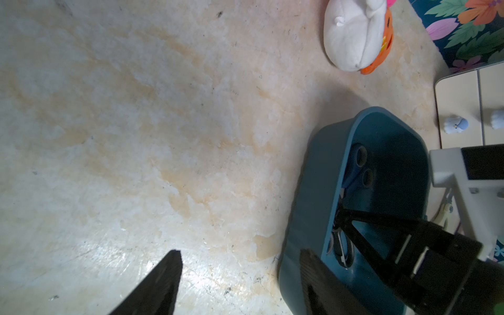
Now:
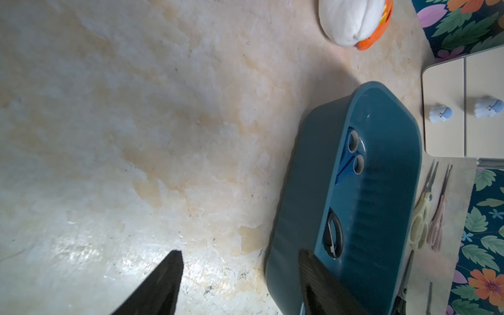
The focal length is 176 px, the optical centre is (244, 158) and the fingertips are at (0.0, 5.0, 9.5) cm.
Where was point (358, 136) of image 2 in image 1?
[366, 151]
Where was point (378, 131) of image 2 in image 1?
[385, 147]
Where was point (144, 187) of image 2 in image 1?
[177, 201]
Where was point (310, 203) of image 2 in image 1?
[317, 215]
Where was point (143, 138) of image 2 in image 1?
[176, 162]
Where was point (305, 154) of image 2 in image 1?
[313, 171]
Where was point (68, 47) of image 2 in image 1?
[125, 96]
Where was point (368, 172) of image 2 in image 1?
[378, 185]
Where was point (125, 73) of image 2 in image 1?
[163, 111]
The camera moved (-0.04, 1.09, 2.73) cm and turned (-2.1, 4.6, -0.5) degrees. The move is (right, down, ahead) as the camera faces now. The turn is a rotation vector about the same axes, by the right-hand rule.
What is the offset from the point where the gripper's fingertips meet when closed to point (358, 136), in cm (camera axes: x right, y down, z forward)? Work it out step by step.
Match in image 1: (366, 151)
Lens distortion: small
With the camera's turn undone = (366, 151) rotated by (2.1, -4.6, 0.5) degrees = (346, 146)
Shift in x = 346 - 358 = -12 px
Pixels from centre = 346 - 244 = 102 px
Depth = (focal length × move right - pixels from centre × move ahead) / shift = (176 × (-0.04) - 102 × 2.73) / (-12) = (-7.04 - 278.46) / (-12) = -285.5 / (-12) = 23.8 cm
Right of the camera ≈ 15.5 cm
Down from the camera ≈ -2.8 cm
Offset = (right, down, depth) - fingertips = (15.5, -2.8, 23.8) - (0.0, 5.0, 9.5) = (15.5, -7.8, 14.3) cm
If I closed now, would that point be between the fingertips? no
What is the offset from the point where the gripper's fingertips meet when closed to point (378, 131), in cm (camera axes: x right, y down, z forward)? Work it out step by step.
Match in image 1: (385, 147)
Lens distortion: small
With the camera's turn undone = (385, 147) rotated by (2.1, -4.6, 0.5) degrees = (364, 142)
Shift in x = 364 - 378 = -14 px
Pixels from centre = 364 - 244 = 120 px
Depth = (focal length × move right - pixels from centre × move ahead) / shift = (176 × (-0.04) - 120 × 2.73) / (-14) = (-7.04 - 327.6) / (-14) = -334.64 / (-14) = 23.9 cm
Right of the camera ≈ 18.3 cm
Down from the camera ≈ -3.4 cm
Offset = (right, down, depth) - fingertips = (18.3, -3.4, 23.9) - (0.0, 5.0, 9.5) = (18.3, -8.4, 14.4) cm
If I closed now, would that point be between the fingertips? no
